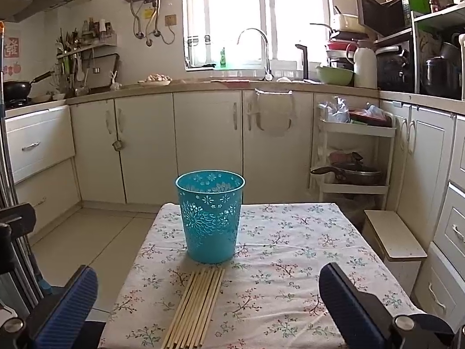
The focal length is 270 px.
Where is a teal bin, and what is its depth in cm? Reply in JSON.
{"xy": [210, 216], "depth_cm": 47.9}
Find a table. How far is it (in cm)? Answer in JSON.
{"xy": [296, 293], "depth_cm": 42.5}
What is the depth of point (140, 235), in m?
1.447
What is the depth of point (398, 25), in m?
1.088
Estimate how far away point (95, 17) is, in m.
1.712
